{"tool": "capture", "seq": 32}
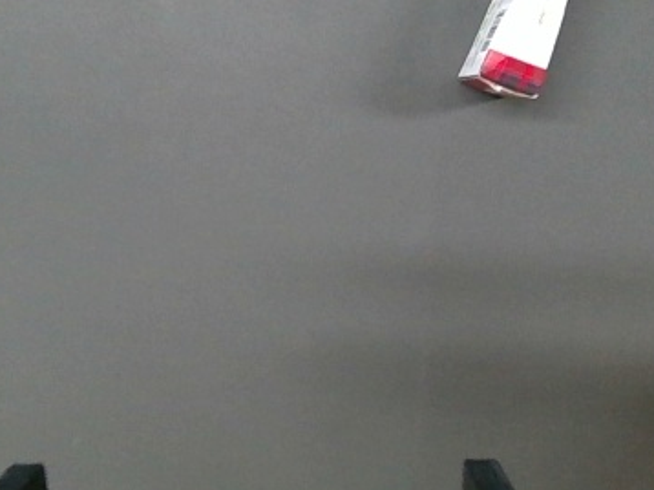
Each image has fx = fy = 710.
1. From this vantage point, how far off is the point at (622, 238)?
57 centimeters from the camera.
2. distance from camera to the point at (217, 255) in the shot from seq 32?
Approximately 58 centimeters.
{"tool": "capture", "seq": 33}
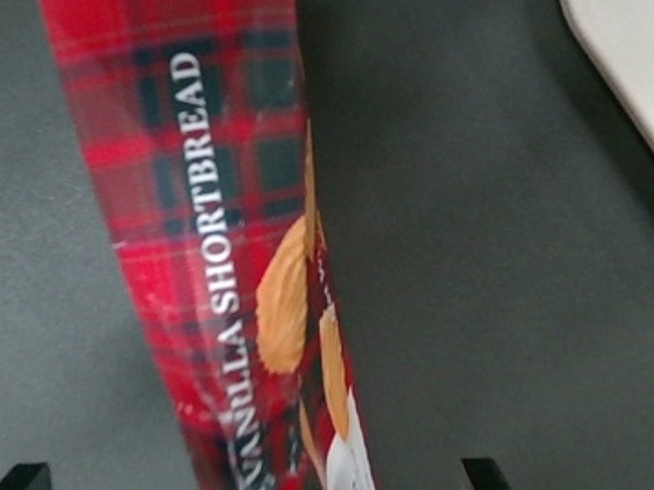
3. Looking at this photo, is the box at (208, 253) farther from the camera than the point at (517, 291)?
no
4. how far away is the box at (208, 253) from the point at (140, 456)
My estimate is 14 centimeters.
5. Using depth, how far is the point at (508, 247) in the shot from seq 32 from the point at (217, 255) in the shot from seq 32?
That's roughly 23 centimeters.
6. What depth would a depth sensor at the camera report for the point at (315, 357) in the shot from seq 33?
It's 14 centimeters away.
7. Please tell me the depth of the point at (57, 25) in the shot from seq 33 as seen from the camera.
The depth is 10 centimeters.
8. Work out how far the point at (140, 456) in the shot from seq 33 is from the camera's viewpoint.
Roughly 23 centimeters.
